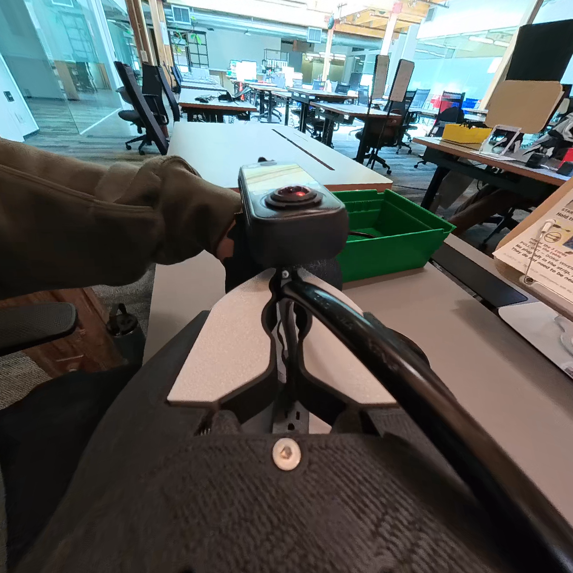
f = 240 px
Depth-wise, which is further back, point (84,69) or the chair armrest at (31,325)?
point (84,69)
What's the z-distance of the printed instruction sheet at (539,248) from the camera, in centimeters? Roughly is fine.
34 cm
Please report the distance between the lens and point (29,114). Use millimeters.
3659 mm
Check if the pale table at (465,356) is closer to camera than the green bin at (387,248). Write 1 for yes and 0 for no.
1
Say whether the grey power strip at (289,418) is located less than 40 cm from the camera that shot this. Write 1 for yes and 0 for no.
1
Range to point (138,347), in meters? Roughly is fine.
0.94 m
